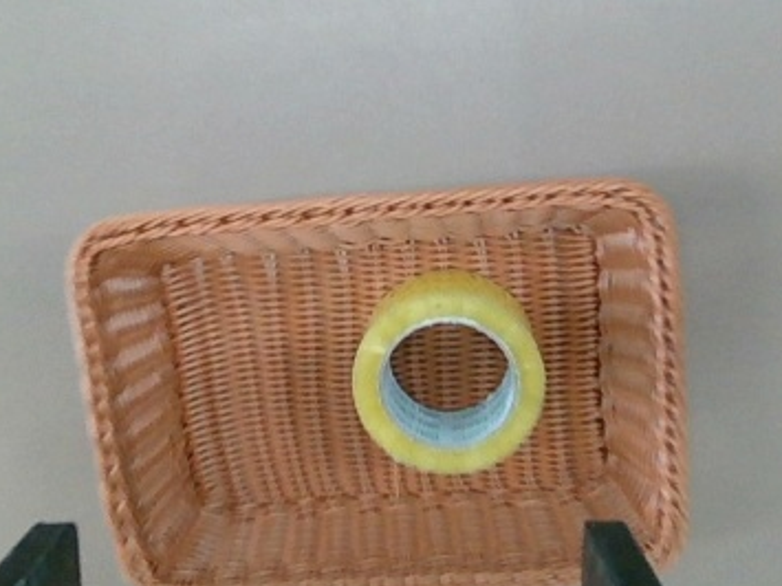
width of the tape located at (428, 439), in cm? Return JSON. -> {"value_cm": 11.1}
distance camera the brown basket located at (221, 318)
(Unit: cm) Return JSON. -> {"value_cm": 54.8}
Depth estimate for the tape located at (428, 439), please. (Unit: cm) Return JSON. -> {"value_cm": 51.0}
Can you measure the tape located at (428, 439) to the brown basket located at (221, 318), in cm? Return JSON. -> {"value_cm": 15.2}
